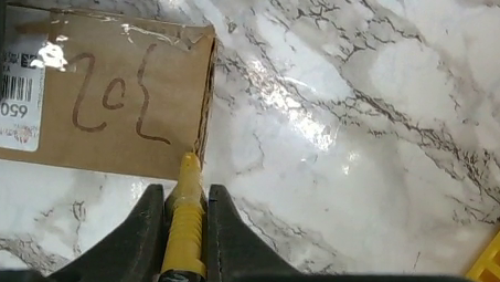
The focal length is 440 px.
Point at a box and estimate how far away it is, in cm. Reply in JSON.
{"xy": [107, 91], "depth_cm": 19.7}
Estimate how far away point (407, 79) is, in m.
0.275
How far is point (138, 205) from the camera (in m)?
0.124
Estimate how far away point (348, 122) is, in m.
0.279
